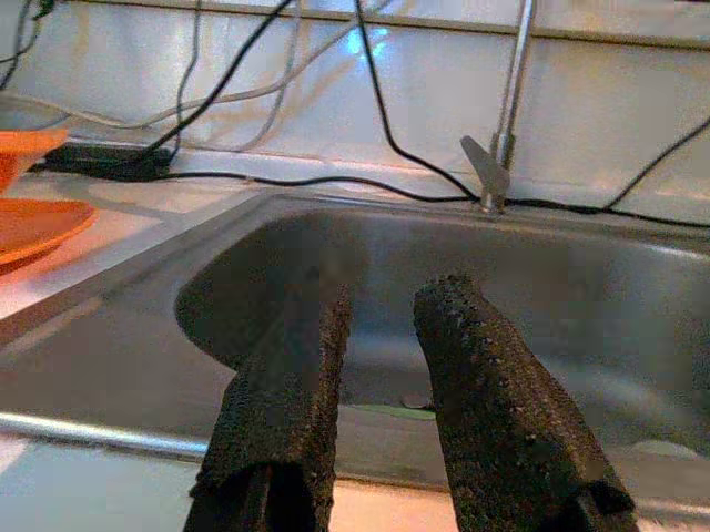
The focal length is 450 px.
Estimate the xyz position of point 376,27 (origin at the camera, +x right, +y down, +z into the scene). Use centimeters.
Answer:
(2.6, -26.4, 49.7)

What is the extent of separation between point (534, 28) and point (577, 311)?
1.026ft

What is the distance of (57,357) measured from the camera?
6.01 inches

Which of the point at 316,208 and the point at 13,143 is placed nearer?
the point at 13,143

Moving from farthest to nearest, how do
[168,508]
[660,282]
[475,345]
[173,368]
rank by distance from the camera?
[660,282] > [173,368] > [168,508] > [475,345]

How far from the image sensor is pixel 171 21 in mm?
516

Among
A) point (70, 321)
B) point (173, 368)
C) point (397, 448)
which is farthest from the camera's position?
point (70, 321)

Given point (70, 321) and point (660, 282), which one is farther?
point (660, 282)

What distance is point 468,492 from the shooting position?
0.072m

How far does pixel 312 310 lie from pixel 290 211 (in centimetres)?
37.0

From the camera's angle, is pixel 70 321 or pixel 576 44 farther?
pixel 576 44

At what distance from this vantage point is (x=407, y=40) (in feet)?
1.639

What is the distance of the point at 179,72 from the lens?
53.1 centimetres

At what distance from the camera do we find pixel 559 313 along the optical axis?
482 mm

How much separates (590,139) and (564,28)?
5.18 inches

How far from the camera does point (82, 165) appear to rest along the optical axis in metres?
0.515

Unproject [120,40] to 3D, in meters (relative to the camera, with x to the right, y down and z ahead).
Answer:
(-0.282, -0.266, 0.529)

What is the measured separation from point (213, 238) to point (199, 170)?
10.77 inches

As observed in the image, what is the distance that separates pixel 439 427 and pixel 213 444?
0.047m

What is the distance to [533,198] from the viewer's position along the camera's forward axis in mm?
545

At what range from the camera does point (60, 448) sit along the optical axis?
0.392 ft

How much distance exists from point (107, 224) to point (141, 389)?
23.7 centimetres

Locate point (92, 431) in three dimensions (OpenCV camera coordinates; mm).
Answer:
(-73, 48, 122)
